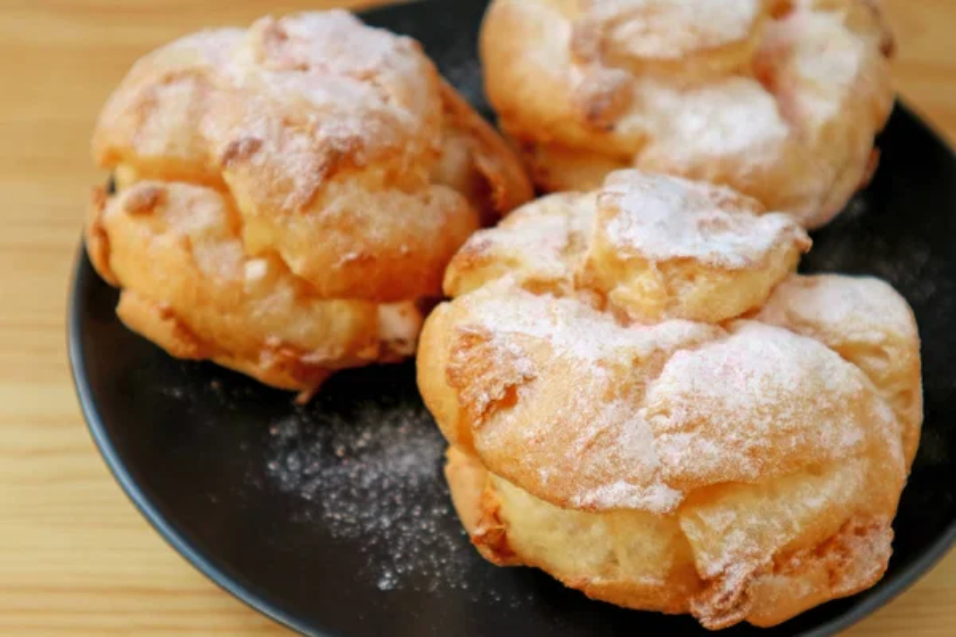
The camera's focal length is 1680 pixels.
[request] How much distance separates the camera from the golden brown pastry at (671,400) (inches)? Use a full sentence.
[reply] The golden brown pastry at (671,400) has a depth from the camera of 10.2 inches.
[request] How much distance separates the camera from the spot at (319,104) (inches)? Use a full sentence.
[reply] The spot at (319,104) has a depth from the camera of 11.7 inches.
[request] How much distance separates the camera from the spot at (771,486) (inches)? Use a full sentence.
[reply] The spot at (771,486) has a depth from the camera of 10.2 inches.
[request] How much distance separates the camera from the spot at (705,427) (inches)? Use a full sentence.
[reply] The spot at (705,427) has a depth from the camera of 10.1 inches.
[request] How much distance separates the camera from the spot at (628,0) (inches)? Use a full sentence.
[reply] The spot at (628,0) has a depth from the camera of 12.6 inches.
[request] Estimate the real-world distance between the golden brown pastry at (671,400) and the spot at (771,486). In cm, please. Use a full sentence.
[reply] The segment joining the golden brown pastry at (671,400) and the spot at (771,486) has a length of 2.0 centimeters.
